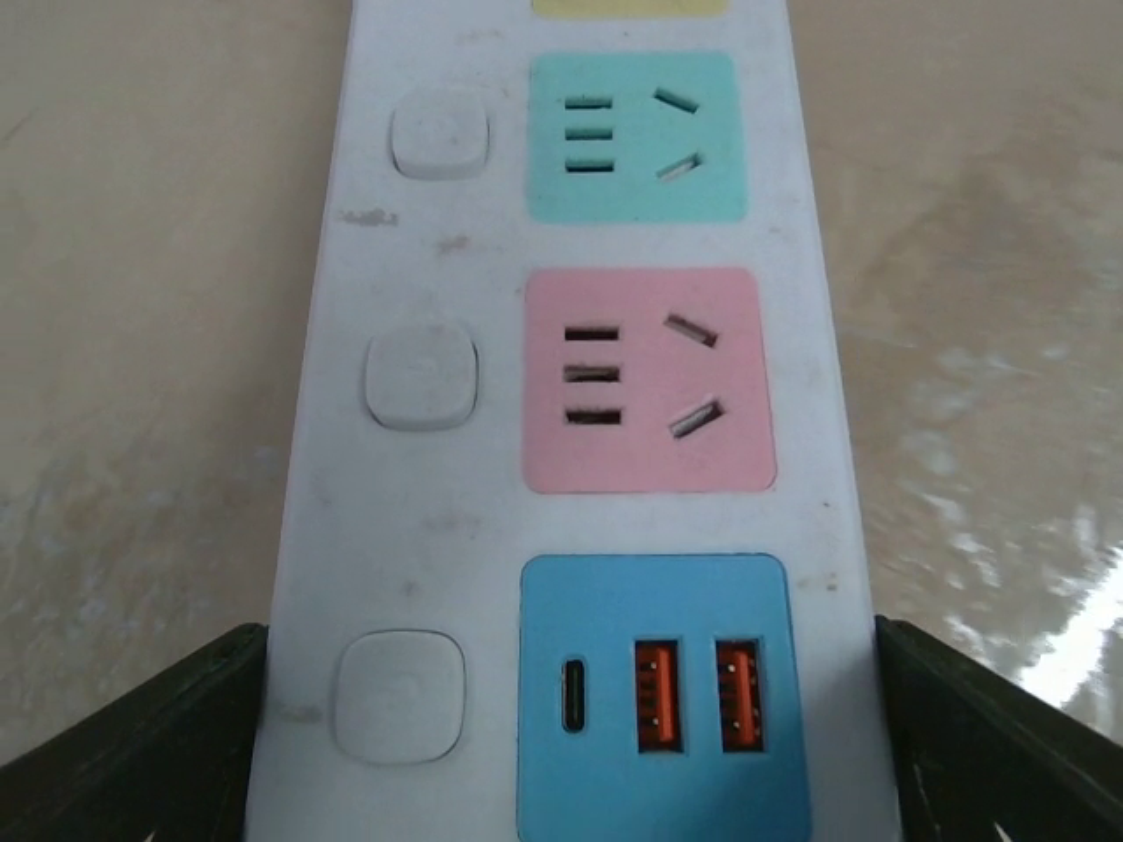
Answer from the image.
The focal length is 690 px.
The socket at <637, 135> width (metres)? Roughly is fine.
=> I'd say 0.03 m.
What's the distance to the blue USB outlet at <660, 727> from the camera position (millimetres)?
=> I'd estimate 81 mm.
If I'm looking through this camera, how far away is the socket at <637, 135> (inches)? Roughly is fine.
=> 4 in, roughly.
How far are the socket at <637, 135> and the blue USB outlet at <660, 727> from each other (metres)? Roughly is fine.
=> The distance is about 0.08 m.
